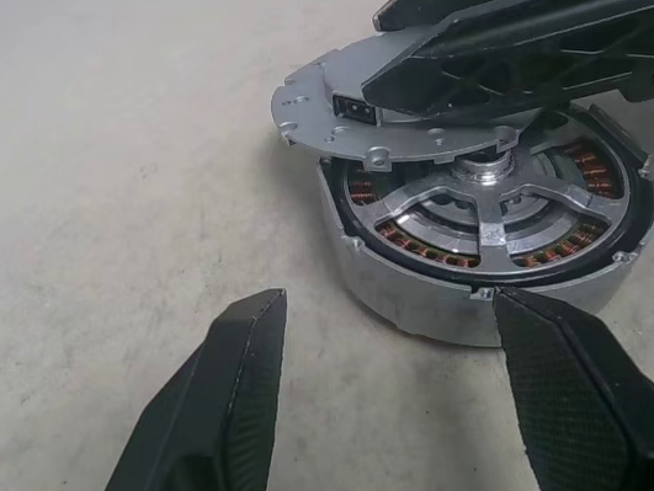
Q: Measure the straight-line distance from the motor housing located at <434, 309> to the spoked rotor located at <484, 212>. [mm] Number only.
A: 28
Q: Measure the straight-line distance from the spot at pixel <75, 357> to the spot at pixel <447, 332>. [mm] Number only.
A: 103
Q: Measure the straight-line distance from the spot at pixel <333, 329> to the spot at pixel <484, 384>. [mm] Number only.
A: 42
Q: Measure the straight-line distance from the spot at pixel <398, 291> to the spot at pixel <410, 363>. [mm] Number only.
A: 20
Q: At what distance from the camera does the spoked rotor located at <484, 212> appear in mm? Number only.
A: 121
Q: Please tell me the depth of the spot at pixel <75, 357> as seen from the camera. [mm] Number only.
A: 137
